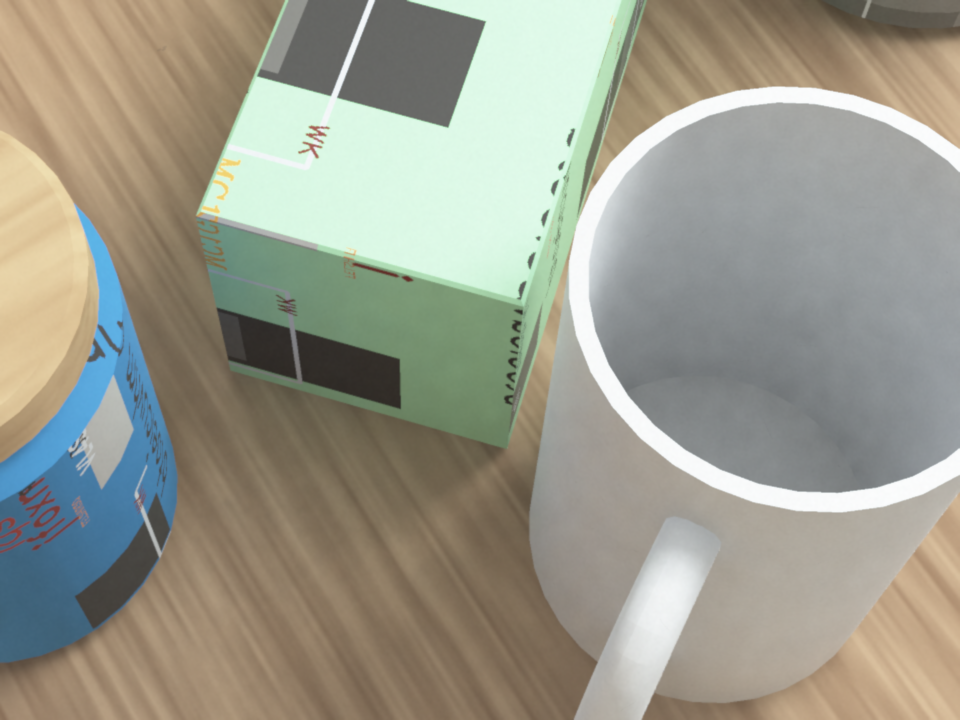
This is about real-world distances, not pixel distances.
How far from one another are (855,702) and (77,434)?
17.3 cm

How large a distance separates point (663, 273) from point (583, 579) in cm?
6.1

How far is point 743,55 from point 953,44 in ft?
0.172

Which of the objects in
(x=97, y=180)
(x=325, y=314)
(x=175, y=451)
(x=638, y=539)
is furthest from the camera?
(x=97, y=180)

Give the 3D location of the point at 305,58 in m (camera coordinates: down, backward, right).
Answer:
(-0.059, -0.357, -0.034)

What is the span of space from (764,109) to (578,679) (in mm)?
134

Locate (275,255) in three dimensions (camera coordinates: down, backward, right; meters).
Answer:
(-0.020, -0.348, -0.039)

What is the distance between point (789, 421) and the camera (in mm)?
401

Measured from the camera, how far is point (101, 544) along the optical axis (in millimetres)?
345

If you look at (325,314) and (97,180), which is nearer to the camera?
(325,314)

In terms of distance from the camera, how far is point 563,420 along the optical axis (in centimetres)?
31.4

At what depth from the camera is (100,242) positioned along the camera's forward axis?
32.2 cm

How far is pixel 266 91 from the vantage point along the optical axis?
354 millimetres

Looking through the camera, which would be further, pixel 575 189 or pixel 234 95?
pixel 234 95

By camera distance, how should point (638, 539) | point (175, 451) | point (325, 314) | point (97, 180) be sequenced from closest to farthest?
point (638, 539)
point (325, 314)
point (175, 451)
point (97, 180)

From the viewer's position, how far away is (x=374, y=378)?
0.386 meters

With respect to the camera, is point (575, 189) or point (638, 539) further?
point (575, 189)

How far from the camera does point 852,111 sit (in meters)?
0.305

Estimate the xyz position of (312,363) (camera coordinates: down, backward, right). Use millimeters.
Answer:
(1, -389, -36)

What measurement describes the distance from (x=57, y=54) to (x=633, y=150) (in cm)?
19.3

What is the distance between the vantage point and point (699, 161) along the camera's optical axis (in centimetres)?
31.7

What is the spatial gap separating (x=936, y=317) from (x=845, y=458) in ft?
0.239

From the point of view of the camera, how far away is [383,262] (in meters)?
0.339
